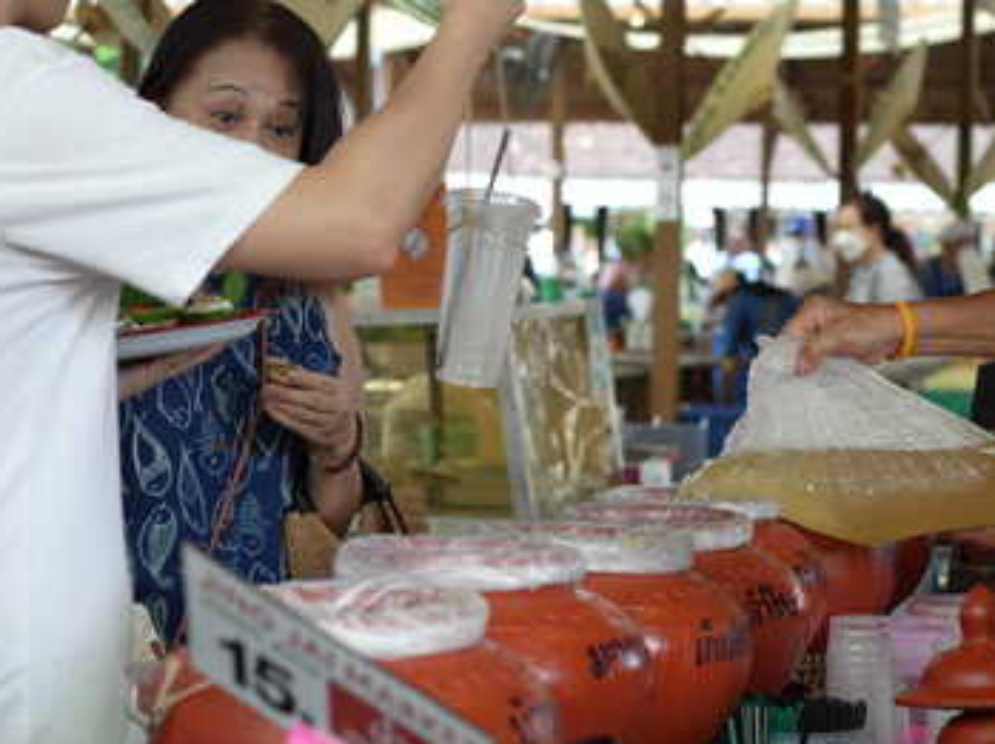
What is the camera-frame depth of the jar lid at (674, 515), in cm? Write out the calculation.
Opposite edges: (565, 511), (754, 537)
Actual size across the view ≈ 19.2 cm
Apparent size = √((754 - 565)² + (537 - 511)²) = 191 px
Focal length ≈ 2190 px
Depth = focal length · actual size / apparent size = 2190 · 19.2 / 191 = 220.1 cm
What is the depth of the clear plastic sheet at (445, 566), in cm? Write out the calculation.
Opposite edges: (336, 558), (585, 569)
Actual size across the view ≈ 19.1 cm
Apparent size = √((585 - 336)² + (569 - 558)²) = 249 px
Depth = focal length · actual size / apparent size = 2190 · 19.1 / 249 = 168.0 cm
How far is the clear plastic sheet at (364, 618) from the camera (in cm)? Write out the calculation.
Opposite edges: (278, 598), (484, 600)
Actual size across the view ≈ 13.8 cm
Apparent size = √((484 - 278)² + (600 - 598)²) = 206 px
Depth = focal length · actual size / apparent size = 2190 · 13.8 / 206 = 146.7 cm
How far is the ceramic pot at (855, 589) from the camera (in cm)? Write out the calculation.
Opposite edges: (824, 535), (824, 647)
Actual size across the view ≈ 13.6 cm
Apparent size = 647 - 535 = 112 px
Depth = focal length · actual size / apparent size = 2190 · 13.6 / 112 = 265.9 cm
